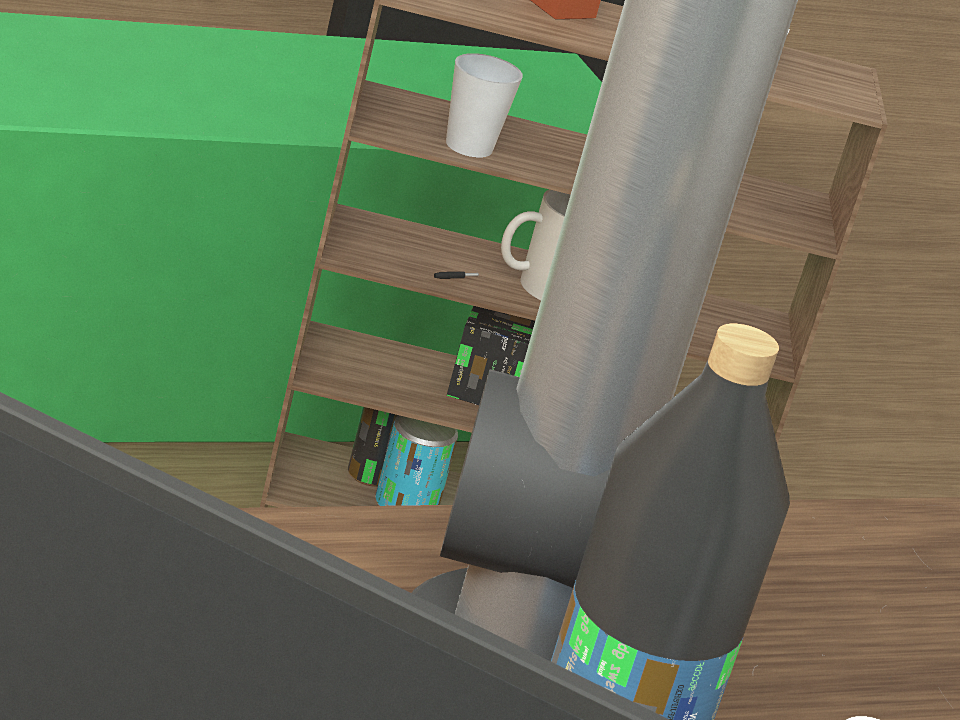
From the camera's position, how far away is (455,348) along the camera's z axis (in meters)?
3.157

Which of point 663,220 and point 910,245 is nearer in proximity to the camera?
point 663,220

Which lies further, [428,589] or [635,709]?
[428,589]

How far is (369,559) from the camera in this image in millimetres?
1467

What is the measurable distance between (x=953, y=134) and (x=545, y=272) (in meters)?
2.255

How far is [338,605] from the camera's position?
0.759 metres

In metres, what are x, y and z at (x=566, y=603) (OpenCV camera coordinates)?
(0.047, 0.132, 1.316)

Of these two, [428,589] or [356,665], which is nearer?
[356,665]

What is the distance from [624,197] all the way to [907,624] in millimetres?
464

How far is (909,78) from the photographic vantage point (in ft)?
16.053

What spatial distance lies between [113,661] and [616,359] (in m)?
0.486

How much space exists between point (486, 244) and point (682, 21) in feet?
5.101

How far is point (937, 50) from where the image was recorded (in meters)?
5.082

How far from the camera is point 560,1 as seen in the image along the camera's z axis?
2.491m

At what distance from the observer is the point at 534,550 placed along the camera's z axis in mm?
1286

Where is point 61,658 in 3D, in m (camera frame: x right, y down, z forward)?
(-0.141, 0.101, 0.819)

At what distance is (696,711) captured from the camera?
47.22 inches
